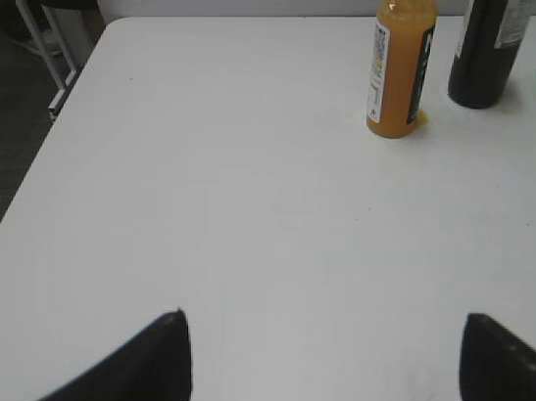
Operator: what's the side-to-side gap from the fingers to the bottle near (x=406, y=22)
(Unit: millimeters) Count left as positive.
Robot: -66
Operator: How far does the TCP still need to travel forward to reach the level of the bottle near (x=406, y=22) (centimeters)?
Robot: 30.7
